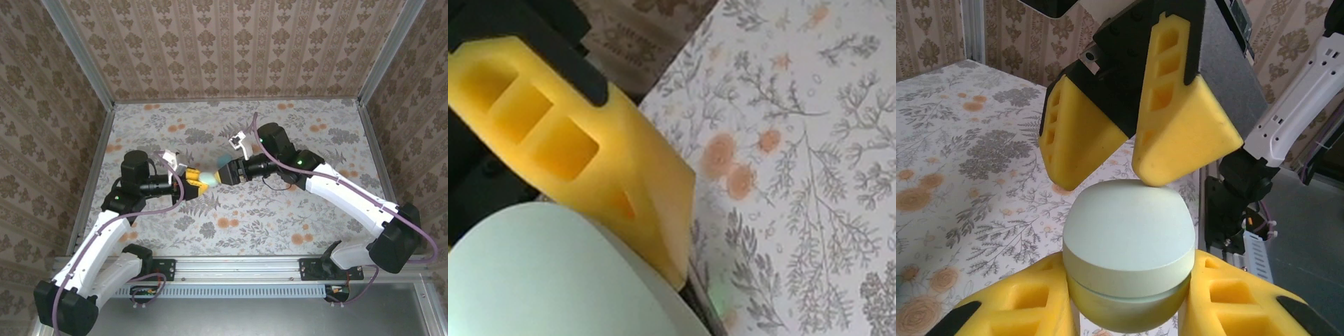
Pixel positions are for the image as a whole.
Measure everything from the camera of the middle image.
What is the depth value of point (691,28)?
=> About 71.9 cm.
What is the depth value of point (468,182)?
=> About 18.4 cm.
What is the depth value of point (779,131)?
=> About 49.6 cm.
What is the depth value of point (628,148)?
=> About 12.6 cm.
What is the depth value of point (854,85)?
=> About 45.5 cm.
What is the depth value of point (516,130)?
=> About 13.5 cm.
